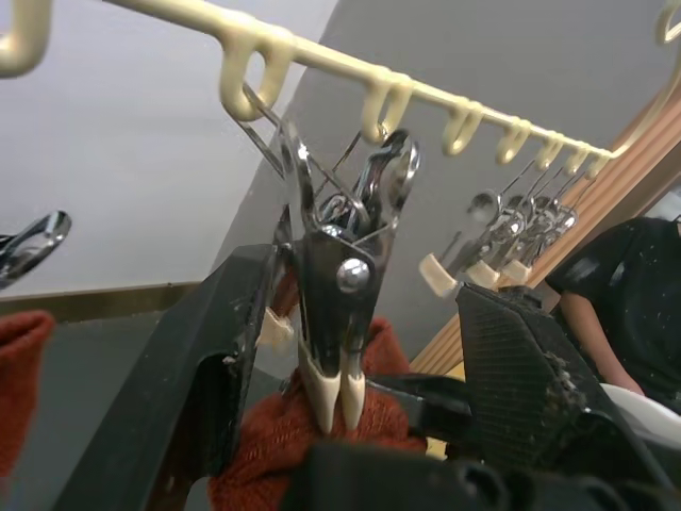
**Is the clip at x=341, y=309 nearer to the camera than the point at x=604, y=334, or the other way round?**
The clip at x=341, y=309

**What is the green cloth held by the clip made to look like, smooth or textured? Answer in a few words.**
Textured, but it's reddish-orange, not green.

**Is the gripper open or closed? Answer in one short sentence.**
The gripper is open, with its jaws apart on either side of the clip.

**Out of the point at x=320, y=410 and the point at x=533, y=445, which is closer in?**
The point at x=533, y=445

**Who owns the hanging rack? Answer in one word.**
Unknown

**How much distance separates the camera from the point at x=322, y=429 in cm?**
9.2 centimetres

